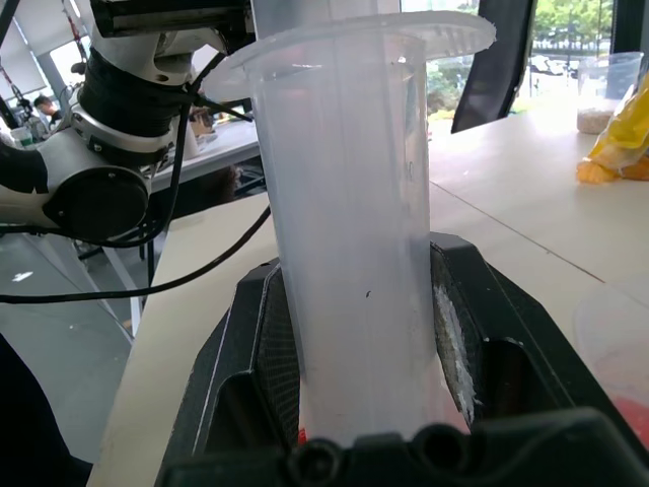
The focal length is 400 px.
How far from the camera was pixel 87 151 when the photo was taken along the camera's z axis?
0.274 metres

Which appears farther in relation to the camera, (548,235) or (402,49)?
(548,235)

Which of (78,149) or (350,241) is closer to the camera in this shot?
(350,241)

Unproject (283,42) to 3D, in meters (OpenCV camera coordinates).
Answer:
(-0.006, -0.035, 0.069)

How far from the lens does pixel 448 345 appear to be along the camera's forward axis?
0.076m

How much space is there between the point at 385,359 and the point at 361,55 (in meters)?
0.060

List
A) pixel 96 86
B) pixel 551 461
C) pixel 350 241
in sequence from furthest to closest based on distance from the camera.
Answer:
pixel 96 86
pixel 350 241
pixel 551 461

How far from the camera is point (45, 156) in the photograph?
0.282 meters

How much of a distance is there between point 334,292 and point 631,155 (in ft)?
1.525

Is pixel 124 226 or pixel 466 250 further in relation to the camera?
pixel 124 226

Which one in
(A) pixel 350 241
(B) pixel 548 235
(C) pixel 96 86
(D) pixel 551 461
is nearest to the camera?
(D) pixel 551 461

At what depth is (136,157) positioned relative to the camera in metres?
0.278

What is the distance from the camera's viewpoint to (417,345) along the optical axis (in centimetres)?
8.6

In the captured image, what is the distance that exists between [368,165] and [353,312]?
0.030 meters

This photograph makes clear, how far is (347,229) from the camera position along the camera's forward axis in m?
0.076

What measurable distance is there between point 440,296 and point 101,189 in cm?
27.1

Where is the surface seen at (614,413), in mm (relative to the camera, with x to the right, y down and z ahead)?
(44, 25, 59)

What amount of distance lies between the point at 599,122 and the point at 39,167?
631mm

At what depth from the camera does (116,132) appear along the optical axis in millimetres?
263

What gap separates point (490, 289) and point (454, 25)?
0.153 feet

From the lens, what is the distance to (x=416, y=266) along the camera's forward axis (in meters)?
0.081

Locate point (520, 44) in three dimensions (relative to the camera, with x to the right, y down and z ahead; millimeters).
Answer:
(455, -449, 900)

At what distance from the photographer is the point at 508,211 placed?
1.394ft
